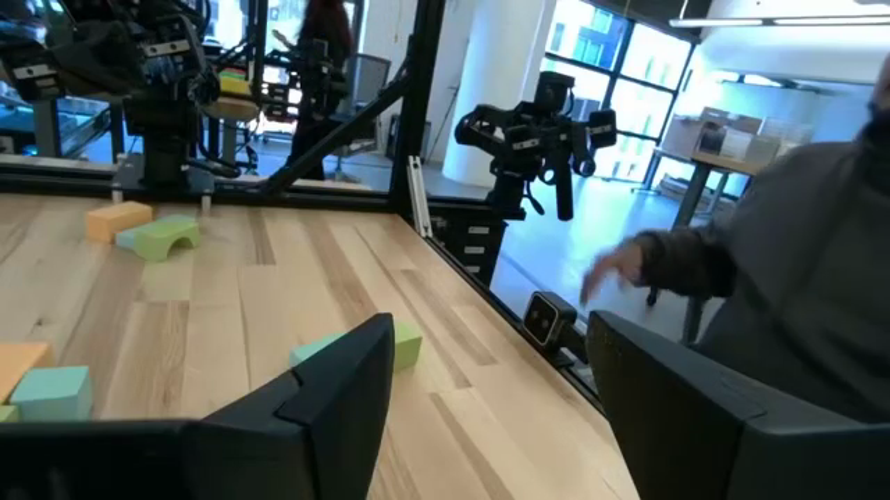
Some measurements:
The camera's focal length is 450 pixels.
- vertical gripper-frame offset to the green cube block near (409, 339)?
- I'd say 0.146 m down.
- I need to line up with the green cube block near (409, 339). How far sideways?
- Should be 0.045 m to the left.
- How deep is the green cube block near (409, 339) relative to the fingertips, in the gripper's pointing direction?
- It's 0.244 m.
